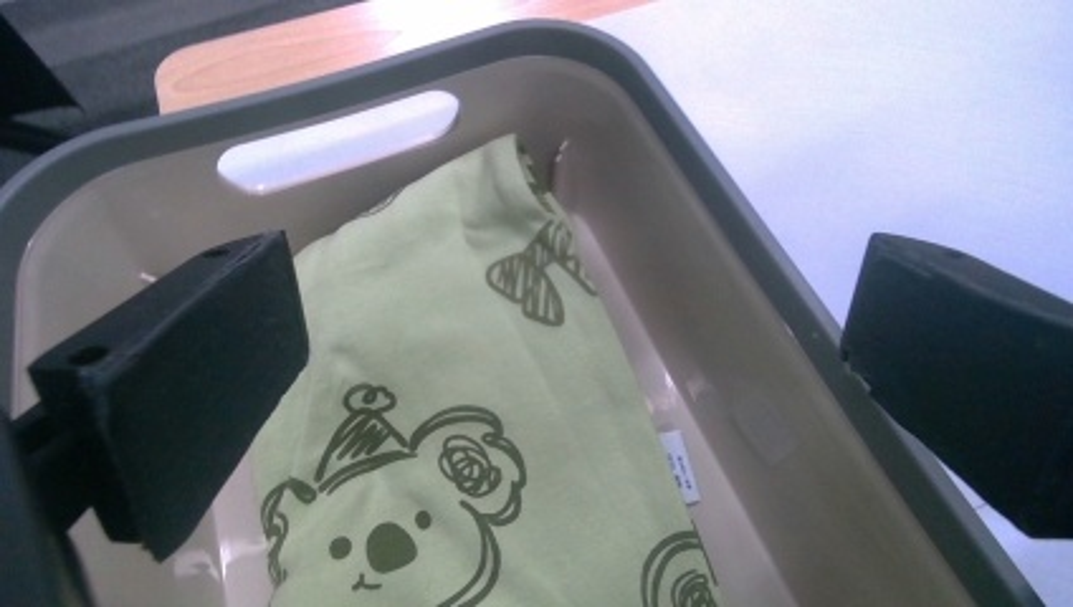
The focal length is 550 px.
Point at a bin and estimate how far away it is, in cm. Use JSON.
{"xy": [682, 155], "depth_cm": 16.1}
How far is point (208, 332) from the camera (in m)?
0.067
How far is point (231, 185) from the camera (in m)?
0.182
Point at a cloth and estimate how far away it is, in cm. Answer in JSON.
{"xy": [482, 380], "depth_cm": 17.5}
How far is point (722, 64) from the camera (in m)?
0.302
